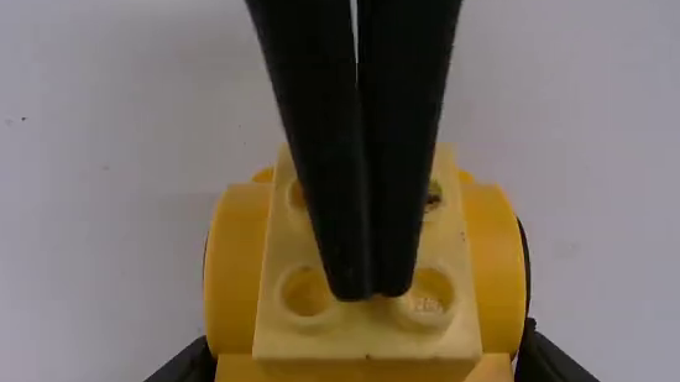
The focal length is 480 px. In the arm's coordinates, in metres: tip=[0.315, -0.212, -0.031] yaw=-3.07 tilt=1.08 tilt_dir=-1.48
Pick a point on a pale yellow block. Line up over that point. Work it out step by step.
Pale yellow block: pixel (364, 326)
Where the gripper would land: (369, 361)
Gap right in the image ≈ 0.001 m
Gap up in the image ≈ -0.003 m
Image right, in the arm's axes = (cos(yaw), sin(yaw)) = (cos(-3.07), sin(-3.07)) = (-0.997, -0.072)
Image up, in the arm's axes = (-sin(yaw), cos(yaw)) = (0.072, -0.997)
Move = gap right × image right + gap up × image up = 0.001 × (-0.997, -0.072) + (-0.003) × (0.072, -0.997) = (-0.001, 0.003) m
New position = tip + move = (0.315, -0.212) + (-0.001, 0.003) = (0.314, -0.209) m
Distance to move = √((-0.001)² + 0.003²) = 0.003 m
Lined up before moving (within 0.02 m)? 0.003 < 0.02, so yes
